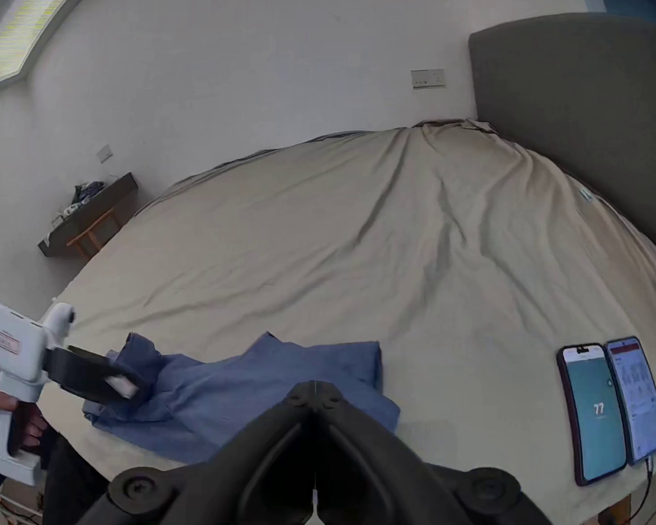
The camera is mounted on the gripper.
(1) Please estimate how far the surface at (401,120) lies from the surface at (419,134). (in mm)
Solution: About 261 millimeters.
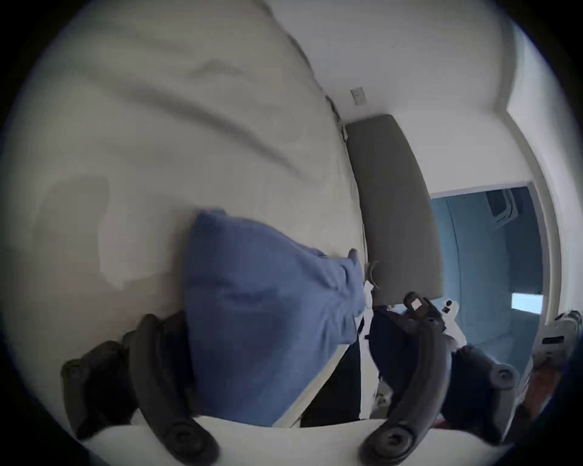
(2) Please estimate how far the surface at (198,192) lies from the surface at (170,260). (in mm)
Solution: About 52 millimeters.
